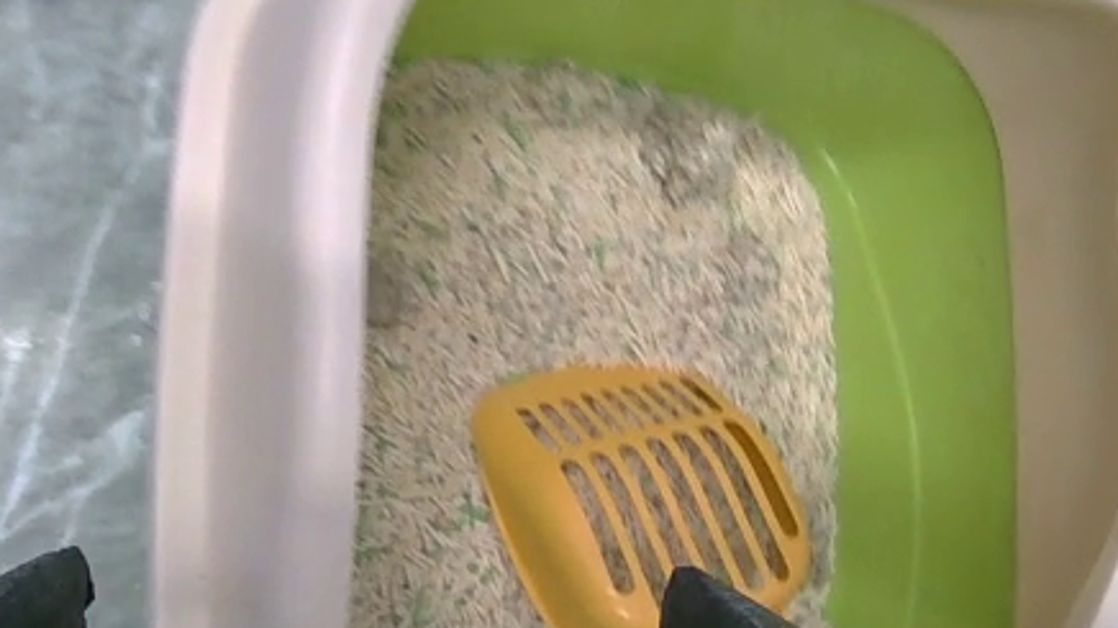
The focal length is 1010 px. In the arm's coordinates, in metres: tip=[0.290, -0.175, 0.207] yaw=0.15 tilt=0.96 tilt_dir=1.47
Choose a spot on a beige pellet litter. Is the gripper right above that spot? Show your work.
Beige pellet litter: pixel (565, 214)
Where the gripper would land: (287, 559)
Offset right in the picture ≈ 0.121 m
Offset up in the picture ≈ 0.114 m
Picture right, in the arm's axes = (cos(yaw), sin(yaw)) = (cos(0.15), sin(0.15)) = (0.989, 0.149)
Picture up, in the arm's axes = (-sin(yaw), cos(yaw)) = (-0.149, 0.989)
Move = offset right · picture right + offset up · picture up = 0.121 · (0.989, 0.149) + 0.114 · (-0.149, 0.989) = (0.103, 0.131) m
New position = tip + move = (0.290, -0.175) + (0.103, 0.131) = (0.393, -0.044) m
Length of the move = √(0.103² + 0.131²) = 0.167 m
Lined up (within 0.02 m)? 0.167 ≥ 0.02, so no
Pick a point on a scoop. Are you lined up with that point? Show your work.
Scoop: pixel (629, 475)
Where the gripper would land: (287, 559)
Offset right in the picture ≈ 0.125 m
Offset up in the picture ≈ 0.022 m
Picture right, in the arm's axes = (cos(yaw), sin(yaw)) = (cos(0.15), sin(0.15)) = (0.989, 0.149)
Picture up, in the arm's axes = (-sin(yaw), cos(yaw)) = (-0.149, 0.989)
Move = offset right · picture right + offset up · picture up = 0.125 · (0.989, 0.149) + 0.022 · (-0.149, 0.989) = (0.120, 0.040) m
New position = tip + move = (0.290, -0.175) + (0.120, 0.040) = (0.410, -0.135) m
Length of the move = √(0.120² + 0.040²) = 0.126 m
Lined up (within 0.02 m)? 0.126 ≥ 0.02, so no
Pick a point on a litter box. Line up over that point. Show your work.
Litter box: pixel (965, 78)
Where the gripper would land: (287, 559)
Offset right in the picture ≈ 0.230 m
Offset up in the picture ≈ 0.153 m
Picture right, in the arm's axes = (cos(yaw), sin(yaw)) = (cos(0.15), sin(0.15)) = (0.989, 0.149)
Picture up, in the arm's axes = (-sin(yaw), cos(yaw)) = (-0.149, 0.989)
Move = offset right · picture right + offset up · picture up = 0.230 · (0.989, 0.149) + 0.153 · (-0.149, 0.989) = (0.205, 0.186) m
New position = tip + move = (0.290, -0.175) + (0.205, 0.186) = (0.495, 0.011) m
Length of the move = √(0.205² + 0.186²) = 0.277 m
Already lined up (within 0.02 m)? 0.277 ≥ 0.02, so no
